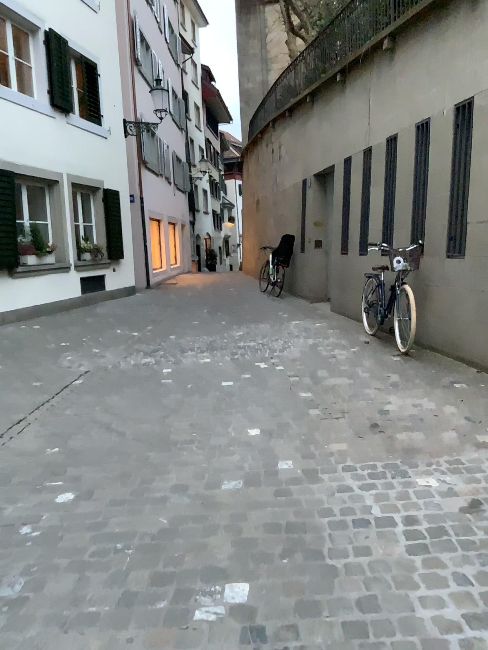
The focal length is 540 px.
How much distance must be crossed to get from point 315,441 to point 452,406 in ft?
3.53

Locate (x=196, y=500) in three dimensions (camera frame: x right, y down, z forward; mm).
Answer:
(-231, 895, 2652)

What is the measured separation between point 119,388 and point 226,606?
3.03 metres

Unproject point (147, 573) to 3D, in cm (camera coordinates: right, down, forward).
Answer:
(-37, 99, 209)

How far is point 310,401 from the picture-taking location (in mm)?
4039

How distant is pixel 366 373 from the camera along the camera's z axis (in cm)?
464

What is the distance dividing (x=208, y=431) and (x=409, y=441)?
1.27 m

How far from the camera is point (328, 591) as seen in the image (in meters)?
1.91

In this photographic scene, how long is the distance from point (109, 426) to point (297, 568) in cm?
209

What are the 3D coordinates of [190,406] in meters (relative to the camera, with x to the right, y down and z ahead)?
(-0.40, 0.67, 4.11)

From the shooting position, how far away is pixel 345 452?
3.08 m

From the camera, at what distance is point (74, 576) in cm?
211

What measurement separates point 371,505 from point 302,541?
0.41 m

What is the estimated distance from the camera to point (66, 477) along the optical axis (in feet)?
9.93

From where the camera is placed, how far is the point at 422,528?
225 centimetres

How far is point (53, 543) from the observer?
2359mm

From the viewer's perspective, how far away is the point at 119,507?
8.63ft
